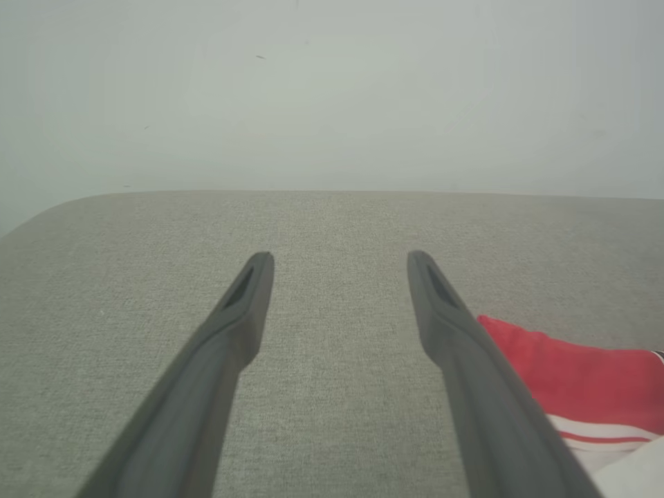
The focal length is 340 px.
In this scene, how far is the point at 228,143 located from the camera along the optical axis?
626 millimetres

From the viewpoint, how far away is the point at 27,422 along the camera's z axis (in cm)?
20.5

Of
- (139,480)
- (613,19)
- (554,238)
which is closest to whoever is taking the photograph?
(139,480)

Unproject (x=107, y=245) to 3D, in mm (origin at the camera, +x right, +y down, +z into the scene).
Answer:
(-232, -4, 362)

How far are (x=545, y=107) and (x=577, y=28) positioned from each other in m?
0.13

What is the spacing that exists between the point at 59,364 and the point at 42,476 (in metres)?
0.08

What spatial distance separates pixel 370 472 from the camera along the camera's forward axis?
0.18 metres

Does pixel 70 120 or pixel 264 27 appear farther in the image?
pixel 70 120

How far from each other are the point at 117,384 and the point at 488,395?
0.24m

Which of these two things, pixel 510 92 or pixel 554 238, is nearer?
pixel 554 238

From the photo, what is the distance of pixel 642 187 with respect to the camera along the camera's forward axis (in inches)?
26.93

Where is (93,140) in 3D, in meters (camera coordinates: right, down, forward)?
(-0.430, -0.197, 0.624)

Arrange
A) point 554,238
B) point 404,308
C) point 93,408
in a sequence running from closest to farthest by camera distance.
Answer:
point 93,408, point 404,308, point 554,238

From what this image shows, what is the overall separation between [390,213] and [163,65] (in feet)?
1.48

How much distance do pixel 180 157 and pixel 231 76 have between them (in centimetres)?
18.0

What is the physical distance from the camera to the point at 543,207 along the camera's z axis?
44.0 centimetres

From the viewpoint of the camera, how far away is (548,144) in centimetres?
63.2

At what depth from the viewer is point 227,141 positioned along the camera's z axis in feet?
2.05

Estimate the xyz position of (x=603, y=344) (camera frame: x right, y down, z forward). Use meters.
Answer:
(0.209, 0.074, 0.248)

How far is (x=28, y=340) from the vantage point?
10.08 inches

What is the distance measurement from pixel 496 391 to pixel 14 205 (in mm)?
934

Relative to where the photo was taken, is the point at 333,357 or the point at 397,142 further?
the point at 397,142

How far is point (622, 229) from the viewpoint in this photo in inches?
15.52
